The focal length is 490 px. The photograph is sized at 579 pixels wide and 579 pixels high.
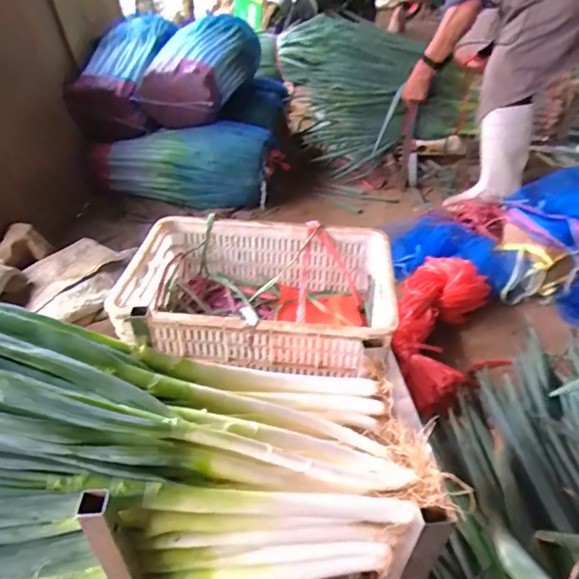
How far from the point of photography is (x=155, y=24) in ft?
5.448

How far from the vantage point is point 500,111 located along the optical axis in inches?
61.72

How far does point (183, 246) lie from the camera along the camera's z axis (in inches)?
44.85

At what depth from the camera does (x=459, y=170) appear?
2.006 meters

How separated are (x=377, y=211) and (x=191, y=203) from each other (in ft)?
2.131

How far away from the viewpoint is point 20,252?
1.220 meters

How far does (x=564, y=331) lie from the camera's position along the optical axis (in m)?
1.270

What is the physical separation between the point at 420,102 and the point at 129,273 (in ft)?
3.838

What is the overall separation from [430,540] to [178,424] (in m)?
0.312

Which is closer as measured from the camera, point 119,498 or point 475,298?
point 119,498

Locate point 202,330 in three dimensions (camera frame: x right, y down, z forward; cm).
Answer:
(-15.5, 7.3, 87.4)

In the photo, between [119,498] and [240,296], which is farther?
[240,296]

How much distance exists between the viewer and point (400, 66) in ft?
5.680

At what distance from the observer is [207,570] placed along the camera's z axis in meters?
0.599

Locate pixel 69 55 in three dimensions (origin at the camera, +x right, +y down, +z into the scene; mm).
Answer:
(-713, -758, 1596)

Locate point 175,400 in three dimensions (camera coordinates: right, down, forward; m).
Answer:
(-0.151, 0.148, 0.656)

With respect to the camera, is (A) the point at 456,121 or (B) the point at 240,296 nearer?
(B) the point at 240,296

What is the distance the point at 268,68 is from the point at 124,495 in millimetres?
2348

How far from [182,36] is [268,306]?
98.5 cm

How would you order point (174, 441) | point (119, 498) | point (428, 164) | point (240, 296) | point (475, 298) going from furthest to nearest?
point (428, 164)
point (475, 298)
point (240, 296)
point (174, 441)
point (119, 498)

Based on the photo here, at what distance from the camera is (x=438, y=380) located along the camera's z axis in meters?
1.038

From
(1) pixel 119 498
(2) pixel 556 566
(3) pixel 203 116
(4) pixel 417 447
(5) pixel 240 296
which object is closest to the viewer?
(1) pixel 119 498

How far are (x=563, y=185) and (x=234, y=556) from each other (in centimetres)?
133.2
